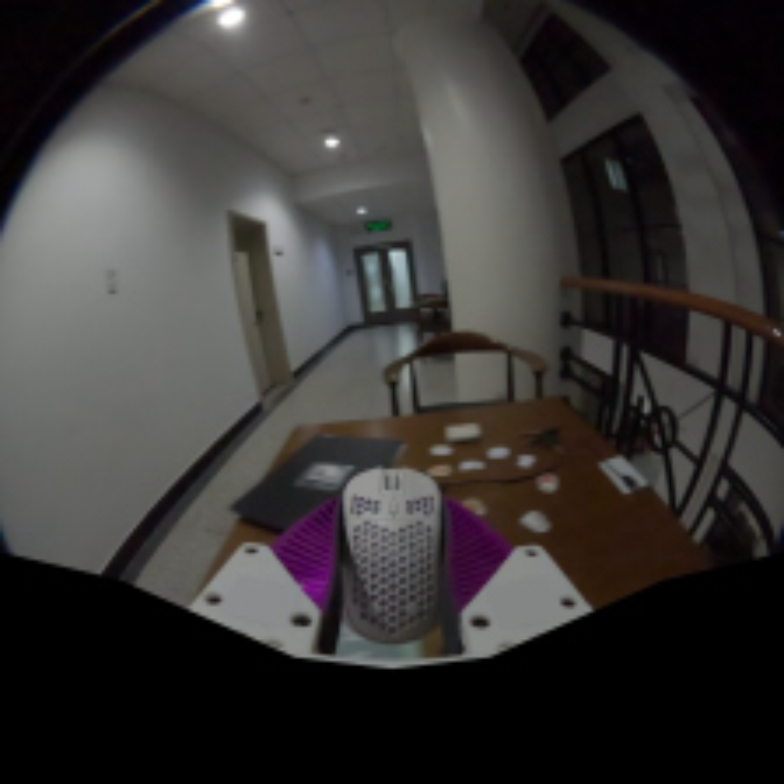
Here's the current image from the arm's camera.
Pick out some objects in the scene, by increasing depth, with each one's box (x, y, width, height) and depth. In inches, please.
- small white object: [462, 546, 130, 108], 2.6 in
- small white object: [189, 542, 133, 112], 2.6 in
- small white object: [518, 511, 35, 21], 14.7 in
- small white object: [598, 455, 50, 39], 16.9 in
- small white object: [462, 497, 24, 17], 17.3 in
- small white object: [536, 472, 24, 22], 17.5 in
- black folder: [234, 434, 168, 98], 23.4 in
- small white object: [444, 424, 39, 17], 24.7 in
- wooden chair: [385, 332, 165, 84], 55.8 in
- wooden chair: [416, 294, 36, 46], 185.2 in

